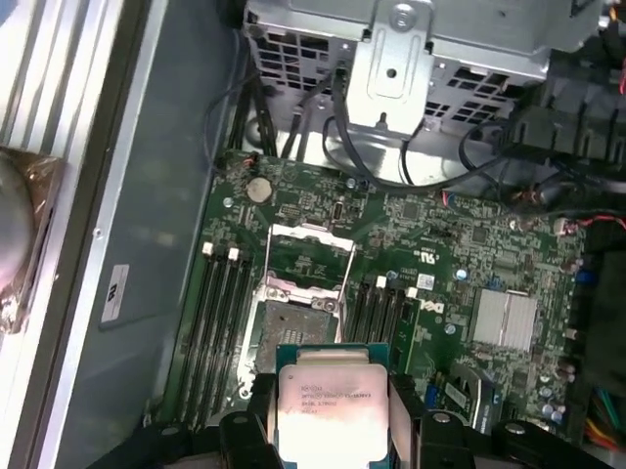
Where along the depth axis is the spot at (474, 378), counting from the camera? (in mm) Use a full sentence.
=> In camera coordinates, the spot at (474, 378) has a depth of 245 mm.
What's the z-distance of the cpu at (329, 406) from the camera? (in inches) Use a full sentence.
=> The estimated depth of the cpu at (329, 406) from the camera is 6.0 in.
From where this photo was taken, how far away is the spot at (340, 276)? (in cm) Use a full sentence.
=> From the lens, the spot at (340, 276) is about 31.1 cm away.
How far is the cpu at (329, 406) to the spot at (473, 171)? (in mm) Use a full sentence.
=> As the crow flies, the cpu at (329, 406) to the spot at (473, 171) is 221 mm.
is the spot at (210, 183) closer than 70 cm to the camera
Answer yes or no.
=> Yes.
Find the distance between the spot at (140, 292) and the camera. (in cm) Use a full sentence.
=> The depth of the spot at (140, 292) is 23.3 cm.
